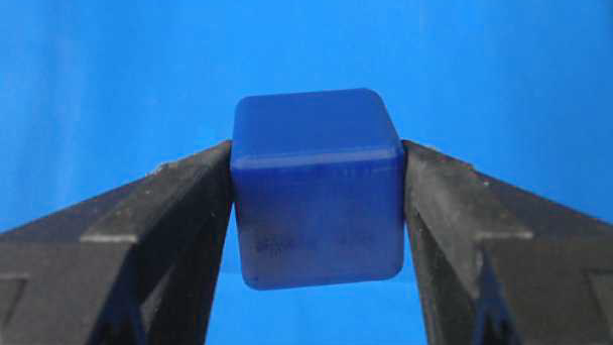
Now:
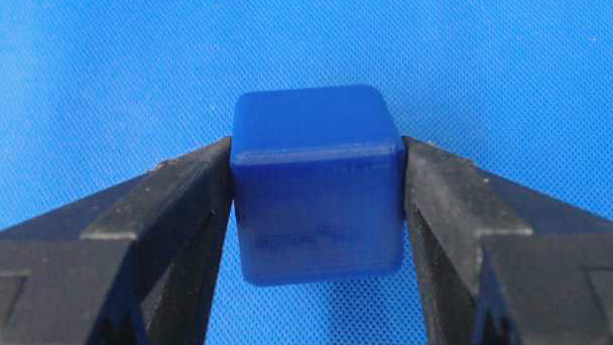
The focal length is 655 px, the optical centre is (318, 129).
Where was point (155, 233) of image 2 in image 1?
on the gripper
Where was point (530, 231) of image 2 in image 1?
on the gripper
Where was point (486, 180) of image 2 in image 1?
on the gripper
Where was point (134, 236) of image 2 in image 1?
on the gripper
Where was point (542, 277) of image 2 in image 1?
on the gripper
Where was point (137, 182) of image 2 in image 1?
on the gripper
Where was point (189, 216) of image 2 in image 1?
on the gripper
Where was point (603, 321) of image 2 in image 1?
on the gripper
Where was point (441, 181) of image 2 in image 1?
on the gripper
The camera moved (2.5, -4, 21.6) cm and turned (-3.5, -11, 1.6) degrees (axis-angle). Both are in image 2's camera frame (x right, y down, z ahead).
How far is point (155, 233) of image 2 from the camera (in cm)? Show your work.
In image 1: it moves with the camera, so can't triangulate
Depth ≈ 9.9 cm
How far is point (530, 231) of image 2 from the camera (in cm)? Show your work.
In image 1: it moves with the camera, so can't triangulate
Depth ≈ 9.0 cm
